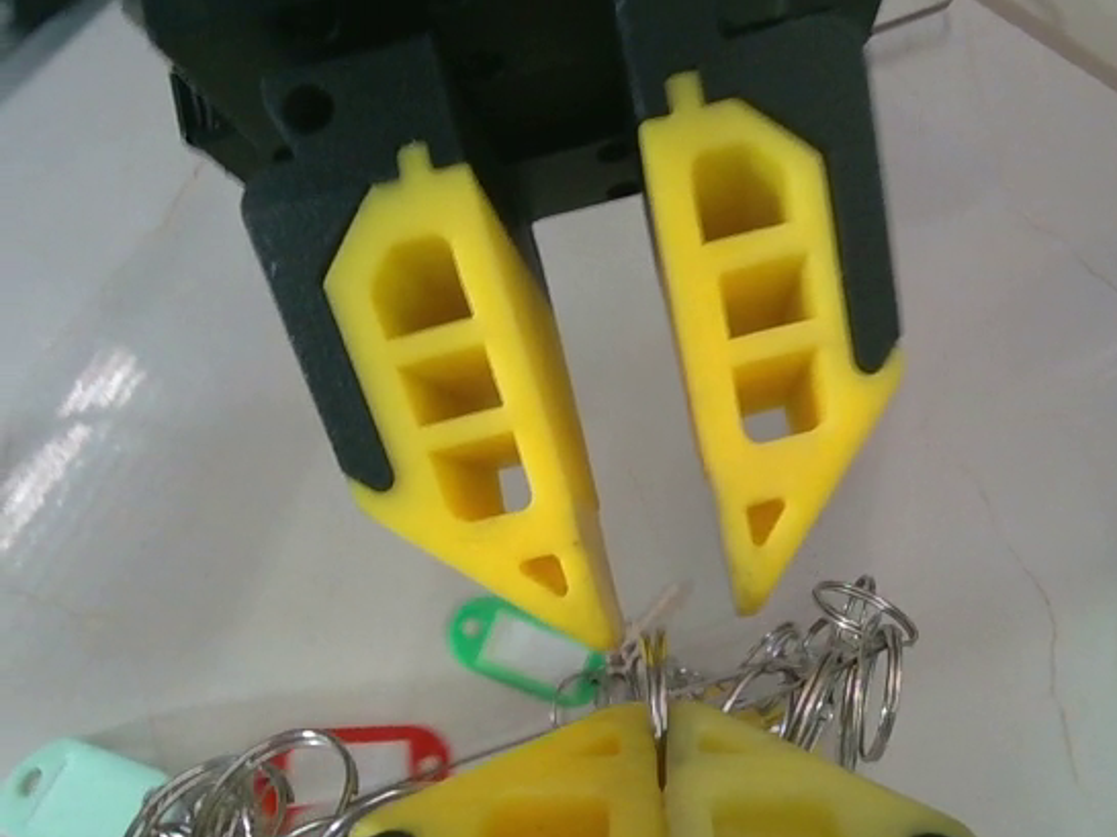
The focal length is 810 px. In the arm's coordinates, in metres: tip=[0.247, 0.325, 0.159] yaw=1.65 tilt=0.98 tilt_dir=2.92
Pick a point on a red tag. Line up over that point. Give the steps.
Red tag: at (391, 754)
Spot straight below the gripper: (439, 797)
Offset right in the picture ≈ -0.013 m
Offset up in the picture ≈ 0.010 m
Picture right, in the arm's axes = (cos(yaw), sin(yaw)) = (cos(1.65), sin(1.65)) = (-0.079, 0.997)
Picture up, in the arm's axes = (-sin(yaw), cos(yaw)) = (-0.997, -0.079)
Move = offset right · picture right + offset up · picture up = -0.013 · (-0.079, 0.997) + 0.010 · (-0.997, -0.079) = (-0.009, -0.014) m
Target = tip + move = (0.247, 0.325) + (-0.009, -0.014) = (0.238, 0.311) m
Distance to move = √((-0.009)² + (-0.014)²) = 0.017 m
Lined up before the move (within 0.02 m)? 0.017 < 0.02, so yes
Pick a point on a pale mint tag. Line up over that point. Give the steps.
Pale mint tag: at (60, 788)
Spot straight below the gripper: (439, 797)
Offset right in the picture ≈ -0.086 m
Offset up in the picture ≈ -0.001 m
Picture right, in the arm's axes = (cos(yaw), sin(yaw)) = (cos(1.65), sin(1.65)) = (-0.079, 0.997)
Picture up, in the arm's axes = (-sin(yaw), cos(yaw)) = (-0.997, -0.079)
Move = offset right · picture right + offset up · picture up = -0.086 · (-0.079, 0.997) + (-0.001) · (-0.997, -0.079) = (0.008, -0.086) m
Target = tip + move = (0.247, 0.325) + (0.008, -0.086) = (0.255, 0.239) m
Distance to move = √(0.008² + (-0.086)²) = 0.086 m
Lined up before the move (within 0.02 m)? 0.086 ≥ 0.02, so no
